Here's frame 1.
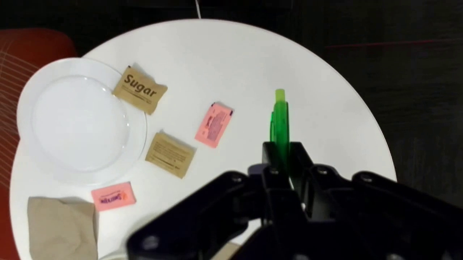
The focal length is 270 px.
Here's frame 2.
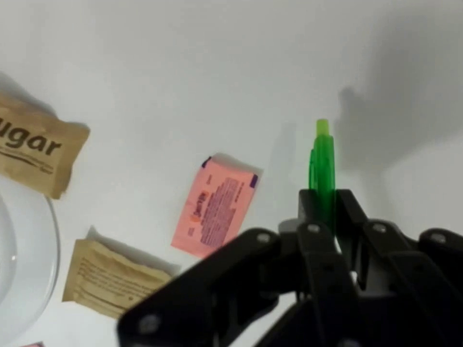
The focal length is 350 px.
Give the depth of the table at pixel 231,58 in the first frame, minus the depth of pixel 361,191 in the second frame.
175 mm
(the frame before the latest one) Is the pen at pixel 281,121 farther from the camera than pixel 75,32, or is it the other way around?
pixel 75,32
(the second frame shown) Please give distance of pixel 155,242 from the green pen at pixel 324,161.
~117 mm
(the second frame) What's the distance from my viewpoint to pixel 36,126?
~204 mm
